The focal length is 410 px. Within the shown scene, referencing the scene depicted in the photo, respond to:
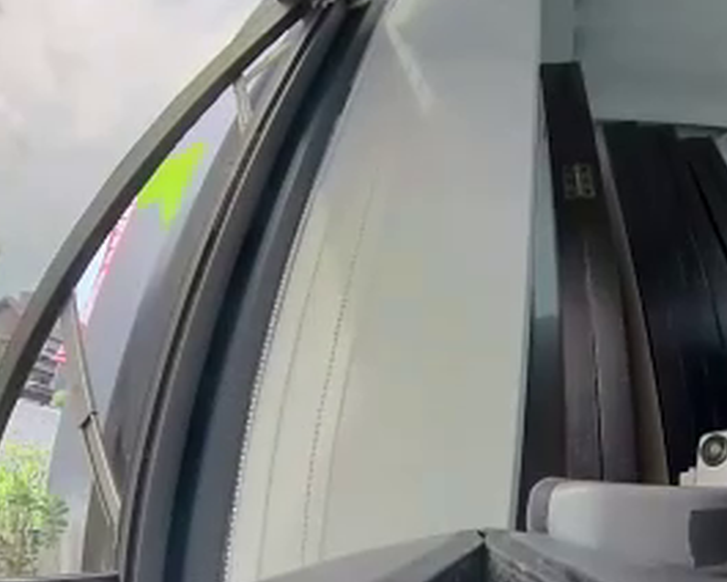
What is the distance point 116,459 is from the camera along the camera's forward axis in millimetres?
382

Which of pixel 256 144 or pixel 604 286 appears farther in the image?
pixel 256 144

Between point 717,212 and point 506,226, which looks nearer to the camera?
point 506,226

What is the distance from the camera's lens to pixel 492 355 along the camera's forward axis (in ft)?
1.044

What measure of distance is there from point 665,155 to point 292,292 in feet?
1.865

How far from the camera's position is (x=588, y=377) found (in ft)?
1.092

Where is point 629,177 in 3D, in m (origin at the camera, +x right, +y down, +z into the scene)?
(0.378, -0.179, 0.518)

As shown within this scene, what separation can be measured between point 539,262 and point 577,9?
1520mm

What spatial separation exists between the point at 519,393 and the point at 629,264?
303mm

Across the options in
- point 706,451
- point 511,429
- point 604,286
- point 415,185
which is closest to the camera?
point 706,451

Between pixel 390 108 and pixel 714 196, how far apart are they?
0.469 metres

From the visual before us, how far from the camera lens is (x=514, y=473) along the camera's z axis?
0.897ft

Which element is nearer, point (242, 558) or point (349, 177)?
point (242, 558)

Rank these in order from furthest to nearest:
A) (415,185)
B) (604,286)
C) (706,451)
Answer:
(415,185) > (604,286) > (706,451)

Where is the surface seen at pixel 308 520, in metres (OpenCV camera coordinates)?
(-0.052, 0.188, 0.319)

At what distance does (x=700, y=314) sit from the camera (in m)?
0.398

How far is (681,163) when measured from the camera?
496 mm

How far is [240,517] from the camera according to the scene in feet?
1.128

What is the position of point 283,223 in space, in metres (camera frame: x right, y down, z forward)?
(-0.085, -0.071, 0.449)

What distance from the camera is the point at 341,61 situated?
54.7 centimetres

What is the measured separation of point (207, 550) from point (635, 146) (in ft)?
2.449

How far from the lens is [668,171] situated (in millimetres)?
499

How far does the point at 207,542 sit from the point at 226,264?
253mm
